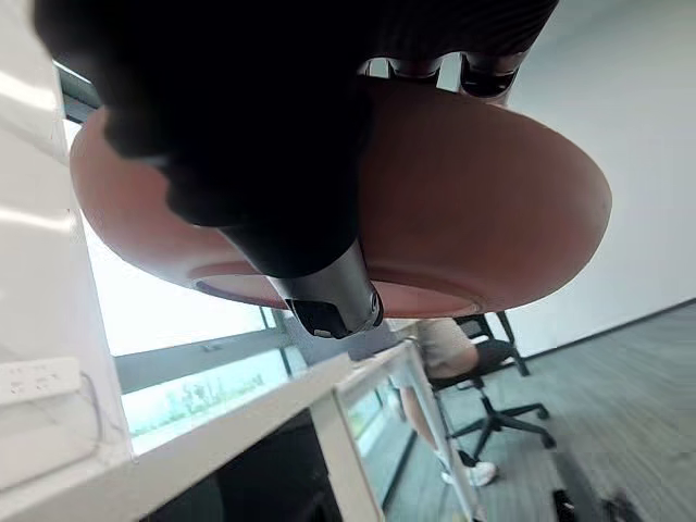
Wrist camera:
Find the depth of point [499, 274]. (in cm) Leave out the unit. 10.0
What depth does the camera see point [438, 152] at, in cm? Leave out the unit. 7.9
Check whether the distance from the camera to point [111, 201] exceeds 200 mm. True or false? False
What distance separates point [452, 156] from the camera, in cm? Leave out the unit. 8.0
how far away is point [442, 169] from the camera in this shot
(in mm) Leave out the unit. 81
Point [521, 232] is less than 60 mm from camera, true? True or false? False
